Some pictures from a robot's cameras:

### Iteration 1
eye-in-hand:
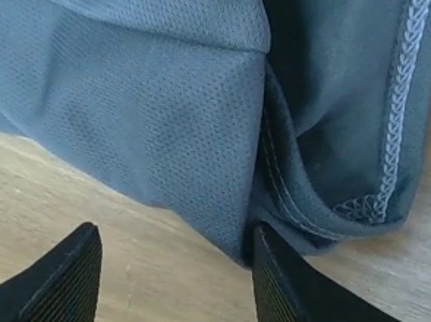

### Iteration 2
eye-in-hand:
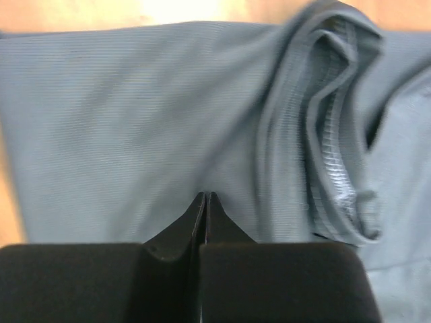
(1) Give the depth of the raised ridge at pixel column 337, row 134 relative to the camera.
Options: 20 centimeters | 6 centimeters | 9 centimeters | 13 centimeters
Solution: 13 centimeters
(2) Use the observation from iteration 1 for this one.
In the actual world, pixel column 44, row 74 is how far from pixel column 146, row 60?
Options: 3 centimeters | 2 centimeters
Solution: 3 centimeters
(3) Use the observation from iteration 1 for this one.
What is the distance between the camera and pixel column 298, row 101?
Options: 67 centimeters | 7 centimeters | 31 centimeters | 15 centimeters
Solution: 15 centimeters
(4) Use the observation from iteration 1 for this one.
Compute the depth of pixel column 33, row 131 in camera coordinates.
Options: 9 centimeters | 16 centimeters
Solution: 16 centimeters
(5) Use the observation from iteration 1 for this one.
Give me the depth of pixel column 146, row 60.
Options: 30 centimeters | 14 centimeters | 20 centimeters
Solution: 14 centimeters
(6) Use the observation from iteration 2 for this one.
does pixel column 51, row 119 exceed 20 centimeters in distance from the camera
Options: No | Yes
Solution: No
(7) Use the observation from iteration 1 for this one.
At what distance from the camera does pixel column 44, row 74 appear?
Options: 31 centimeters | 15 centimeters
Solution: 15 centimeters
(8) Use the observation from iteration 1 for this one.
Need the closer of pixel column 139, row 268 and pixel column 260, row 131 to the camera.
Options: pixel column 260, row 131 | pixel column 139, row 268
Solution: pixel column 260, row 131
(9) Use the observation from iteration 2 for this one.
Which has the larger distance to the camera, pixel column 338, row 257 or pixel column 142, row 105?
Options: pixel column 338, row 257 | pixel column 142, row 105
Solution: pixel column 142, row 105
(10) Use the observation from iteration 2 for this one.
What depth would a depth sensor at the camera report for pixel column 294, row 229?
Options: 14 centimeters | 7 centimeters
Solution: 14 centimeters
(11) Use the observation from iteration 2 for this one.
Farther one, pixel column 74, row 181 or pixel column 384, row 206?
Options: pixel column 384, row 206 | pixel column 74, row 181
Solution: pixel column 384, row 206
